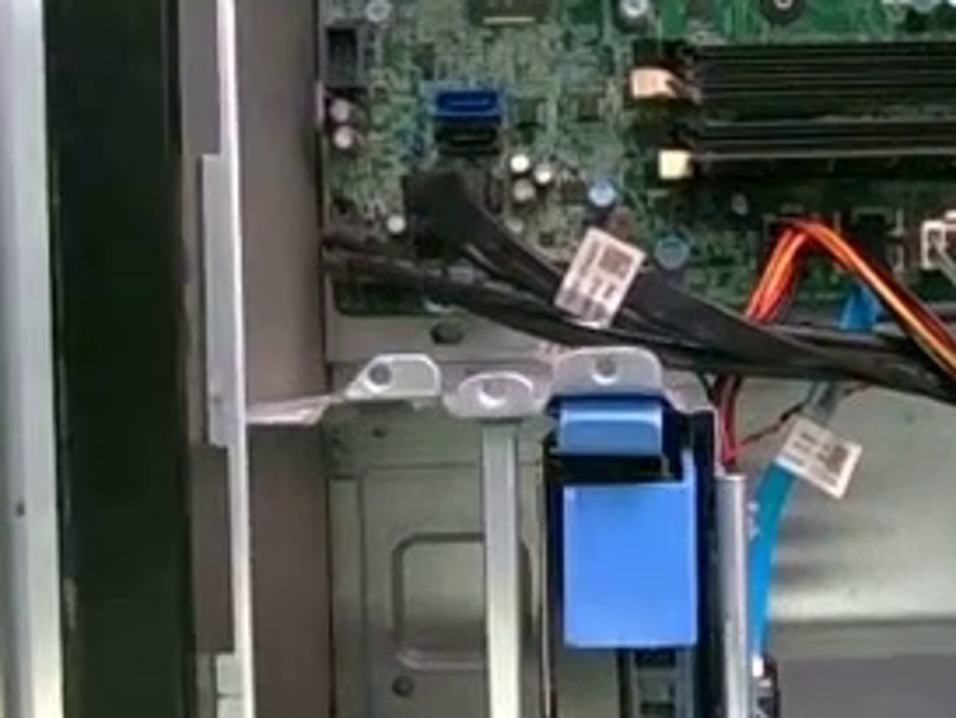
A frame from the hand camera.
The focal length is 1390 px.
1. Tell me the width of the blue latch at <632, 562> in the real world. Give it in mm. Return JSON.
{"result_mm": 22}
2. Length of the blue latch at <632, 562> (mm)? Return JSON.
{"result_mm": 40}
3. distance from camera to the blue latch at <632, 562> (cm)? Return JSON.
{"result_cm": 22.2}
